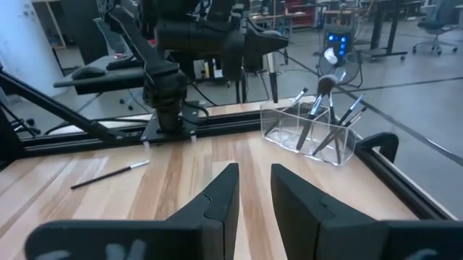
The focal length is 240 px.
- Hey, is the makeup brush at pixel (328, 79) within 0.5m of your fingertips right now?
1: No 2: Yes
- 2
